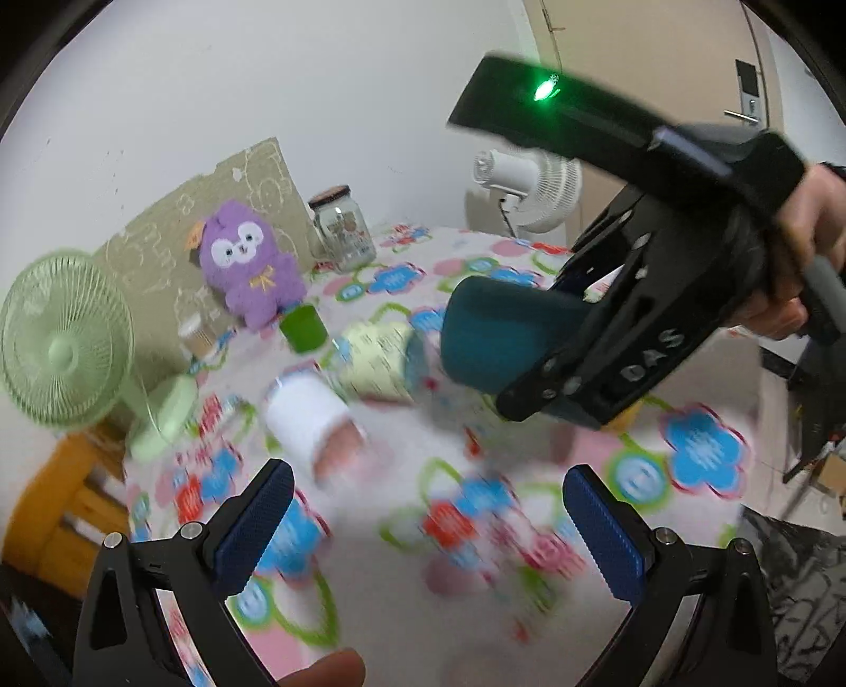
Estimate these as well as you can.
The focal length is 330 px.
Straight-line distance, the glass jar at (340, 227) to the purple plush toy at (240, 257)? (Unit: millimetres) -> 170 millimeters
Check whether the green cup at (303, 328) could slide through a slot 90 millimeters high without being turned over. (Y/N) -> Y
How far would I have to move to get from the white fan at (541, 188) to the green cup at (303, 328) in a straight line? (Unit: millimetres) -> 688 millimeters
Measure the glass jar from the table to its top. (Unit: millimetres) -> 134 millimeters
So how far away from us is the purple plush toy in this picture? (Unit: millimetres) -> 426 millimeters
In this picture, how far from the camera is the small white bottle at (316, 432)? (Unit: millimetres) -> 224 millimeters
